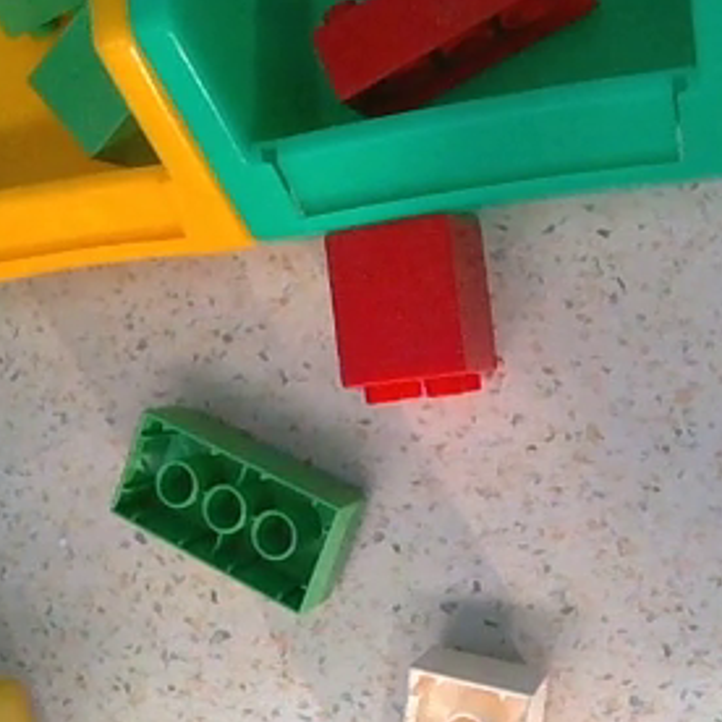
Q1. After the small red brick at (x=412, y=309) and the green oblong brick at (x=239, y=508) trade places, the small red brick at (x=412, y=309) ends up on which side of where it started in the image, left or right?
A1. Left.

Q2. To drag the green rectangular plastic bin at (x=482, y=171) toward the centre of the photo, which way should it be pulled, left or right?
A2. Left.

